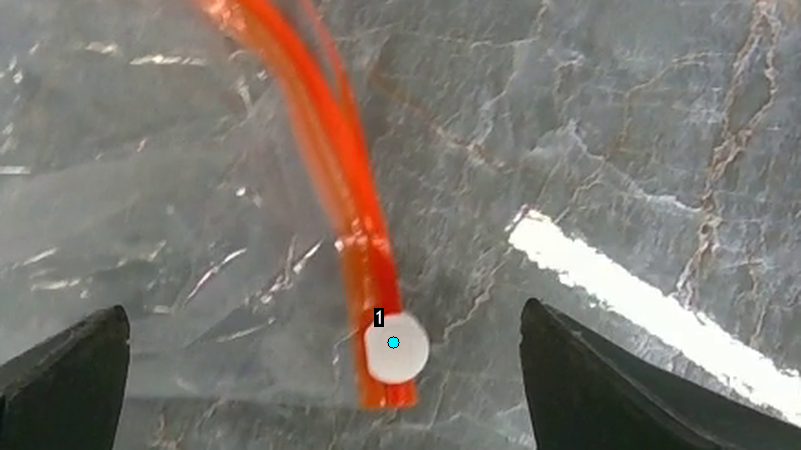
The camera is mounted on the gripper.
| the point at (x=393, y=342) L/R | right |
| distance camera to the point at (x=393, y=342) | 7 inches |
